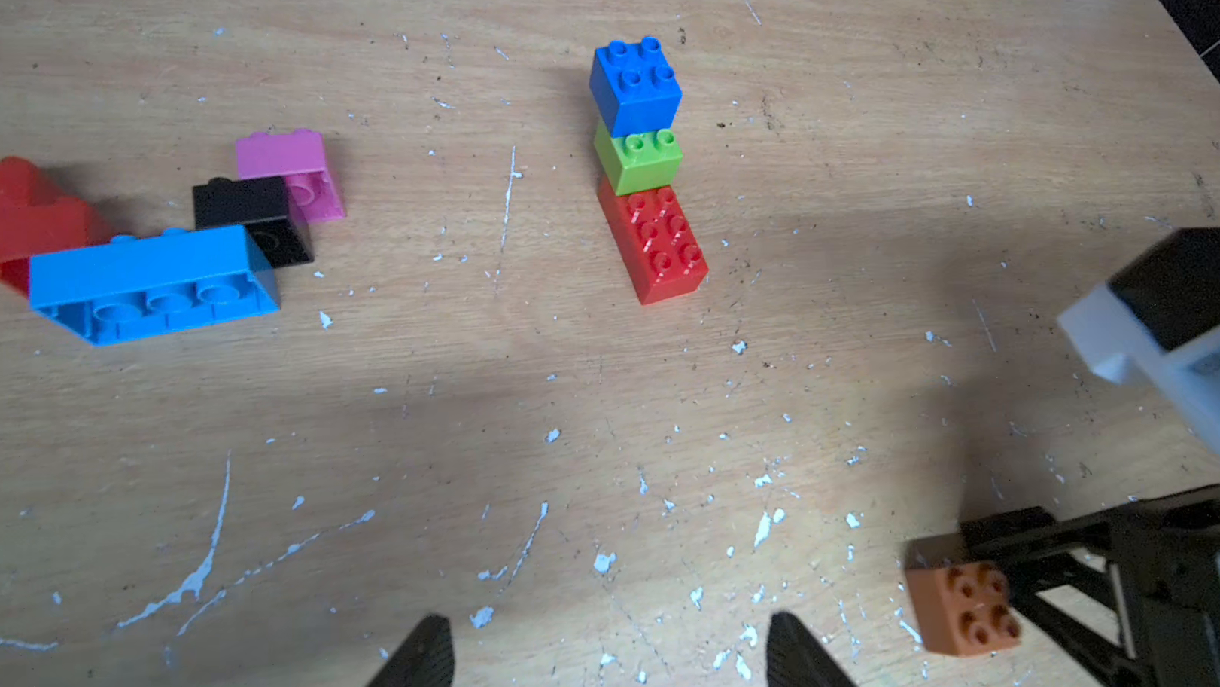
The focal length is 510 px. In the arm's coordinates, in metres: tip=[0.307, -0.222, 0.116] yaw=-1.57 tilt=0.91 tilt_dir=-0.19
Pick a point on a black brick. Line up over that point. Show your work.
Black brick: pixel (250, 216)
Going straight down, the gripper lands at: (529, 613)
Error right in the image ≈ -0.116 m
Error up in the image ≈ 0.129 m
Image right, in the arm's axes = (cos(yaw), sin(yaw)) = (cos(-1.57), sin(-1.57)) = (0.001, -1.000)
Image up, in the arm's axes = (-sin(yaw), cos(yaw)) = (1.000, 0.001)
Move = error right · image right + error up · image up = -0.116 · (0.001, -1.000) + 0.129 · (1.000, 0.001) = (0.129, 0.116) m
Target = tip + move = (0.307, -0.222) + (0.129, 0.116) = (0.436, -0.106) m
Distance to move = √(0.129² + 0.116²) = 0.173 m
Lined up before moving (within 0.02 m)? 0.173 ≥ 0.02, so no
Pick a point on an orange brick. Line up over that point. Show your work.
Orange brick: pixel (959, 611)
Going straight down, the gripper lands at: (529, 613)
Error right in the image ≈ 0.176 m
Error up in the image ≈ 0.000 m
Image right, in the arm's axes = (cos(yaw), sin(yaw)) = (cos(-1.57), sin(-1.57)) = (0.001, -1.000)
Image up, in the arm's axes = (-sin(yaw), cos(yaw)) = (1.000, 0.001)
Move = error right · image right + error up · image up = 0.176 · (0.001, -1.000) + 0.000 · (1.000, 0.001) = (0.000, -0.176) m
Target = tip + move = (0.307, -0.222) + (0.000, -0.176) = (0.307, -0.398) m
Distance to move = √(0.000² + (-0.176)²) = 0.176 m
Lined up before moving (within 0.02 m)? 0.176 ≥ 0.02, so no
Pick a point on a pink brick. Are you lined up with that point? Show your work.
Pink brick: pixel (286, 164)
Going straight down, the gripper lands at: (529, 613)
Error right in the image ≈ -0.109 m
Error up in the image ≈ 0.153 m
Image right, in the arm's axes = (cos(yaw), sin(yaw)) = (cos(-1.57), sin(-1.57)) = (0.001, -1.000)
Image up, in the arm's axes = (-sin(yaw), cos(yaw)) = (1.000, 0.001)
Move = error right · image right + error up · image up = -0.109 · (0.001, -1.000) + 0.153 · (1.000, 0.001) = (0.153, 0.109) m
Target = tip + move = (0.307, -0.222) + (0.153, 0.109) = (0.460, -0.113) m
Distance to move = √(0.153² + 0.109²) = 0.188 m
Lined up (within 0.02 m)? 0.188 ≥ 0.02, so no
